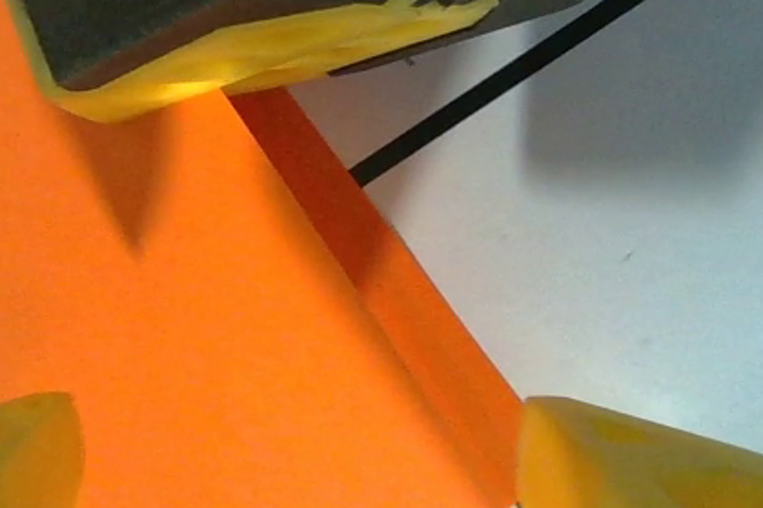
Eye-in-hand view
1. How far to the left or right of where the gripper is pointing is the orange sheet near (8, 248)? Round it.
Something like 0.05m left.
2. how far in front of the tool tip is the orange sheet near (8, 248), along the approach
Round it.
I'd say 0.04m.
